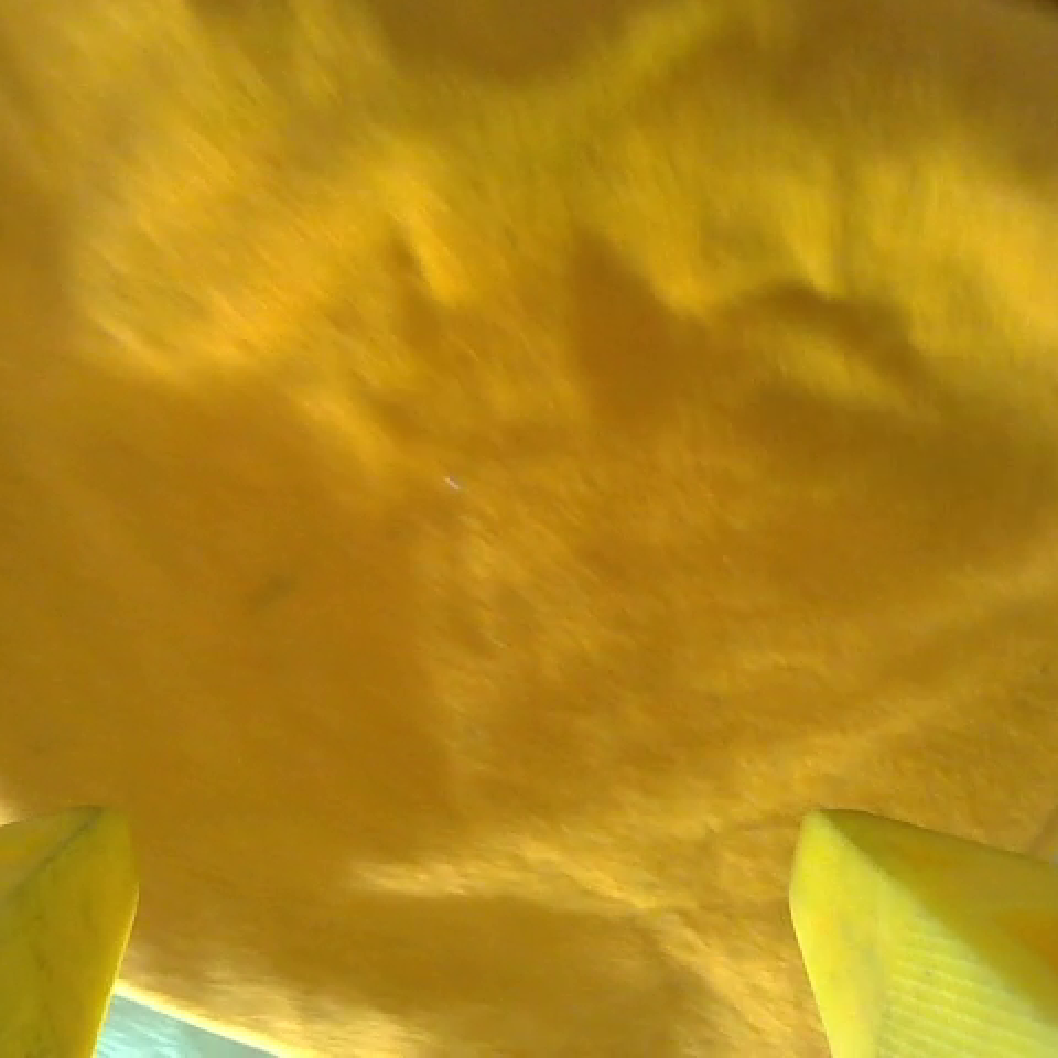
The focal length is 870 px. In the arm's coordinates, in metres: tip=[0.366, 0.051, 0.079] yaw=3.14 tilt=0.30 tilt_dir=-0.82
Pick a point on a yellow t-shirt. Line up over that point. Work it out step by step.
Yellow t-shirt: at (466, 461)
Going straight down, the gripper lands at: (527, 619)
Offset right in the image ≈ -0.010 m
Offset up in the image ≈ 0.026 m
Image right, in the arm's axes = (cos(yaw), sin(yaw)) = (cos(3.14), sin(3.14)) = (-1.000, 0.002)
Image up, in the arm's axes = (-sin(yaw), cos(yaw)) = (-0.002, -1.000)
Move = offset right * image right + offset up * image up = -0.010 * (-1.000, 0.002) + 0.026 * (-0.002, -1.000) = (0.010, -0.026) m
Goal = tip + move = (0.366, 0.051) + (0.010, -0.026) = (0.376, 0.025) m
Length of the move = sqrt(0.010^2 + (-0.026)^2) = 0.028 m
Already lined up (within 0.02 m)? 0.028 >= 0.02, so no
